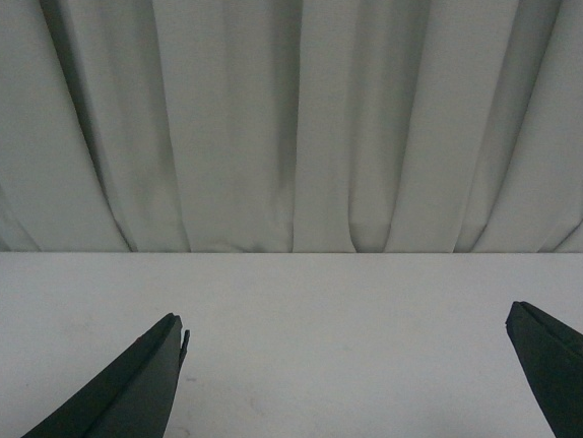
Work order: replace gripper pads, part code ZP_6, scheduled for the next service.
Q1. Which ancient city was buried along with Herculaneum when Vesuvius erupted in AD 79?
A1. Pompeii was buried along with Herculaneum.

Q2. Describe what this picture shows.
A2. Two dark gripper fingers reach in from the lower edges over an empty white surface, with a pale grey curtain behind it.

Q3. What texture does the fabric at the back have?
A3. It hangs in vertical folds and pleats.

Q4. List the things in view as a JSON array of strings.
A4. ["grey curtain", "white surface", "two dark gripper fingers"]

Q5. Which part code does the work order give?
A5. ZP_6

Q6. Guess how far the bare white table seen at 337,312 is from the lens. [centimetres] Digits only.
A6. 47.1

